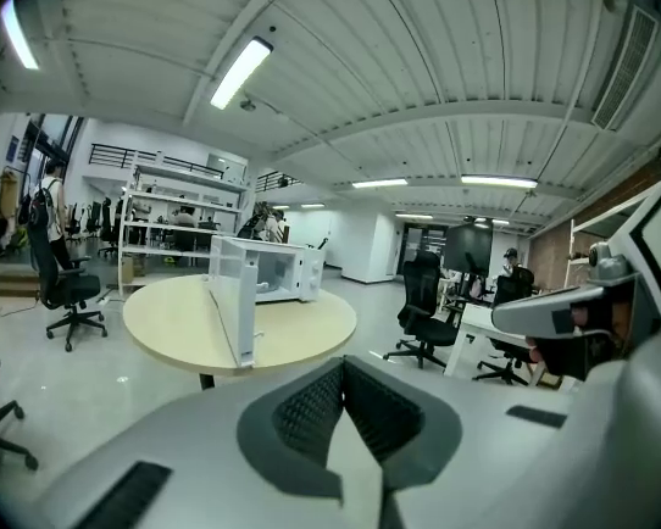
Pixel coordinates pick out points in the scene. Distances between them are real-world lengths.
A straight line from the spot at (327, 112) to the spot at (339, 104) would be 0.9 ft long.
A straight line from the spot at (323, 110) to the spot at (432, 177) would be 9.0 ft long.
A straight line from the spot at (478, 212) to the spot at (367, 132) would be 14.5 ft long.
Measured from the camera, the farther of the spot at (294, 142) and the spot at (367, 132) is the spot at (294, 142).
